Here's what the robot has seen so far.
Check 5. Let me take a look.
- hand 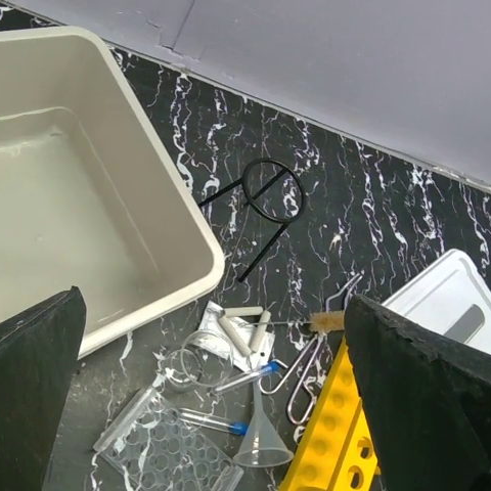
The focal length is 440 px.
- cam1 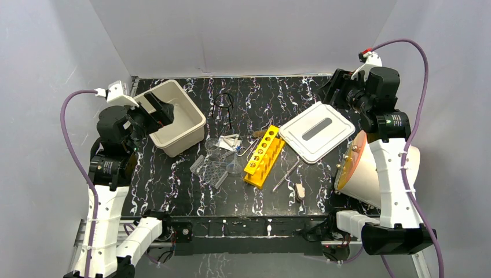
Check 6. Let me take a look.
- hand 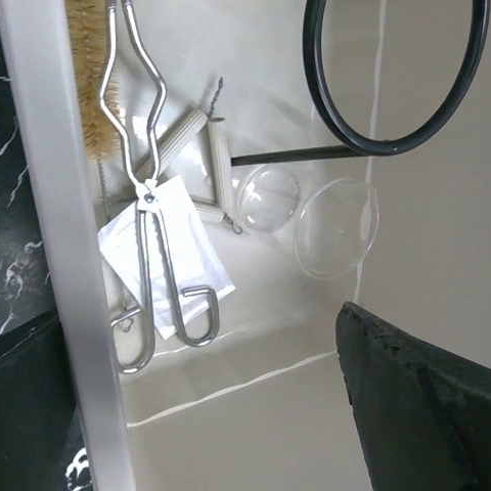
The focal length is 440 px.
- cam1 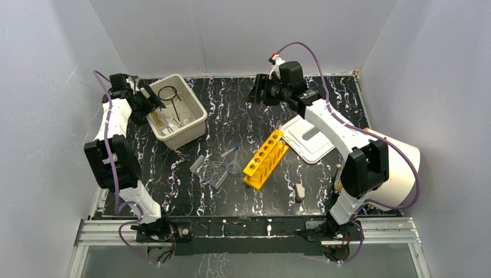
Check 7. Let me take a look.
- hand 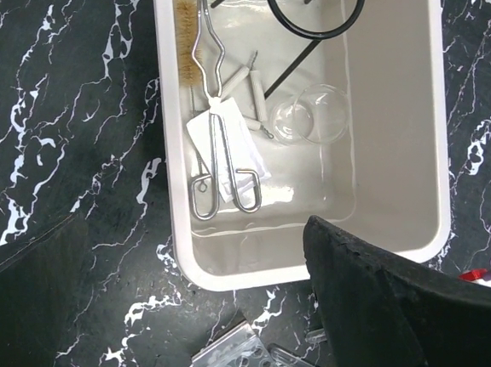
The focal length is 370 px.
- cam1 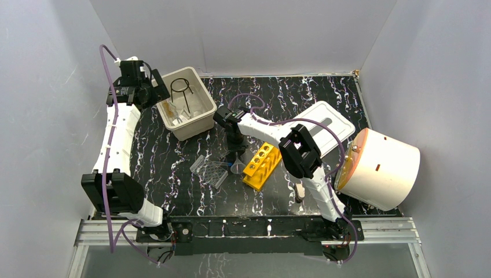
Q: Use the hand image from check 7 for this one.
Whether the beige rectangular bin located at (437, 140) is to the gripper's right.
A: yes
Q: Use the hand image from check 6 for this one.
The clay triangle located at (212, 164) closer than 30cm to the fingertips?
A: yes
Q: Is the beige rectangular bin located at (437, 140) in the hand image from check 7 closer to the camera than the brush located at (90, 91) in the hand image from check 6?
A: no
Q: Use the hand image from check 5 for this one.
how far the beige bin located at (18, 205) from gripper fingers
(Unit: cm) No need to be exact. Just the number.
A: 40
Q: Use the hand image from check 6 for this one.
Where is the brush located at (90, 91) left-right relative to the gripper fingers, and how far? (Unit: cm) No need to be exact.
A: 6 left
